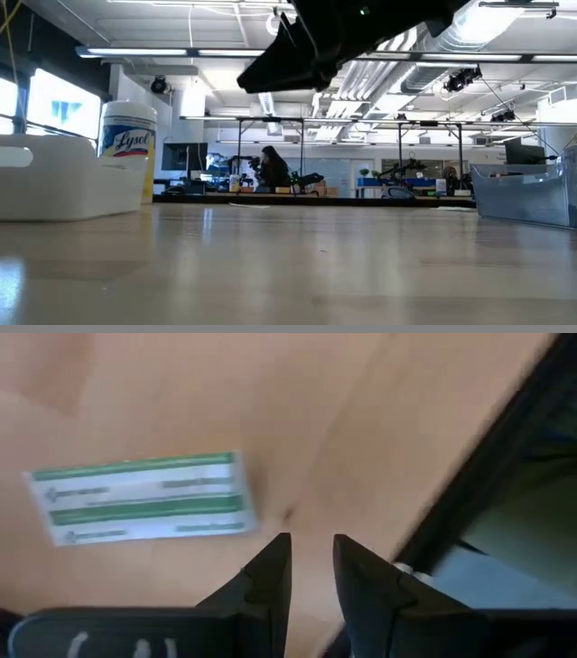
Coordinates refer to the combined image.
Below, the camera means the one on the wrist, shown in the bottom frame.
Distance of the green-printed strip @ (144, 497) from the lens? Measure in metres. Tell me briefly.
The depth of the green-printed strip @ (144, 497) is 0.118 m.

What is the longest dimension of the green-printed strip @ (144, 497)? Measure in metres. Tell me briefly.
Taking its longest dimension, the green-printed strip @ (144, 497) measures about 0.090 m.

